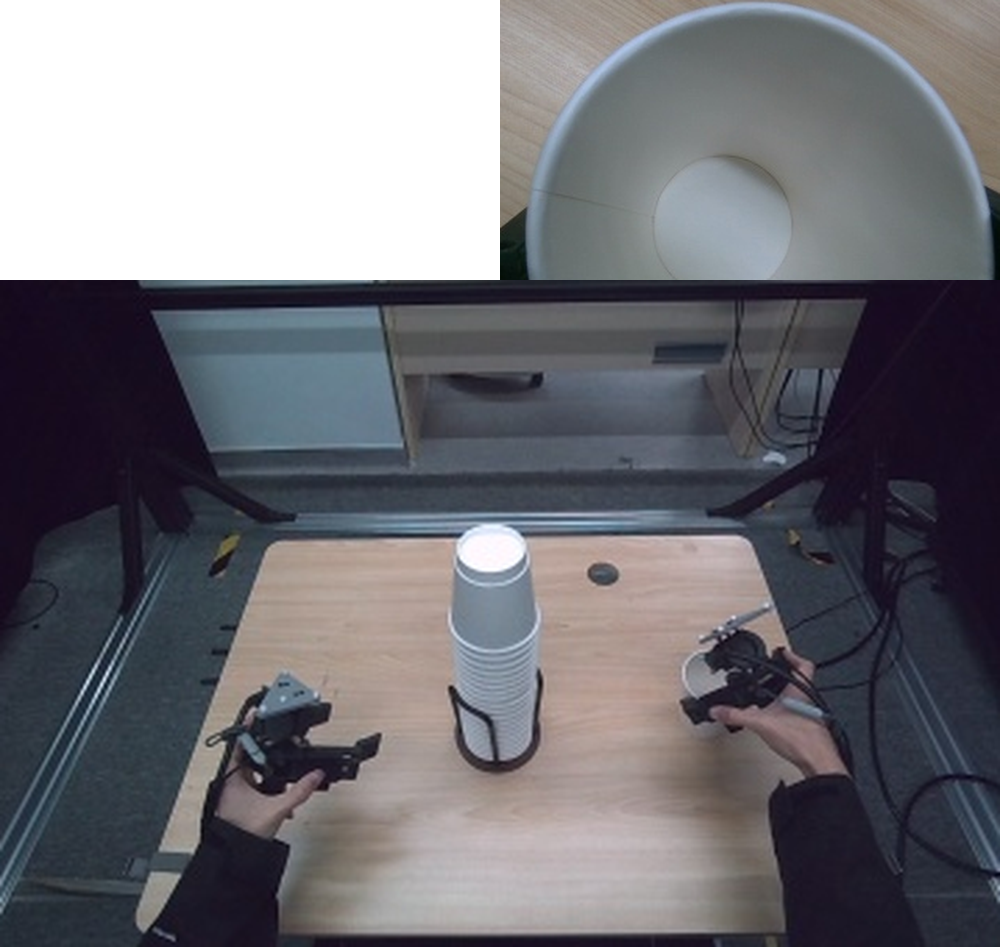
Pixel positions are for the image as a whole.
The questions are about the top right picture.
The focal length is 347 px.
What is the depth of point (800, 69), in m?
0.07
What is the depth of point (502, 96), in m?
0.15
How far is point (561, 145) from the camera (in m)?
0.06
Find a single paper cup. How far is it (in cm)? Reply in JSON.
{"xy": [757, 204], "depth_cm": 12.5}
